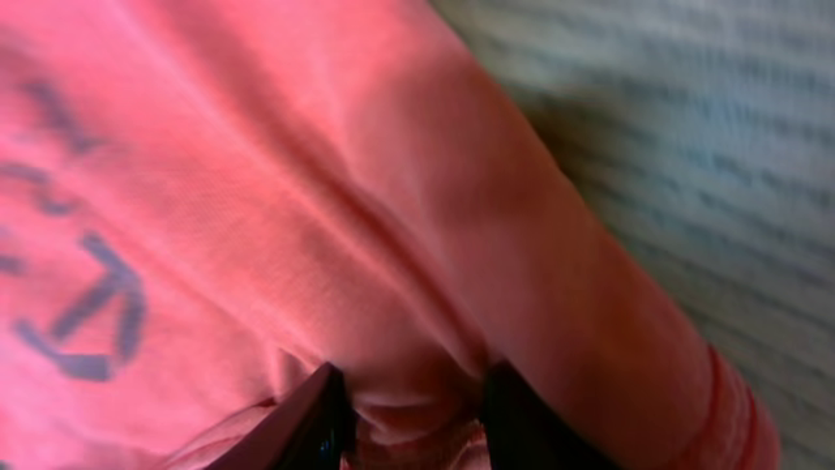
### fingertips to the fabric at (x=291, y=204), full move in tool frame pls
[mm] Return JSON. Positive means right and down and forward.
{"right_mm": -33, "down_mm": -30, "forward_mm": 36}

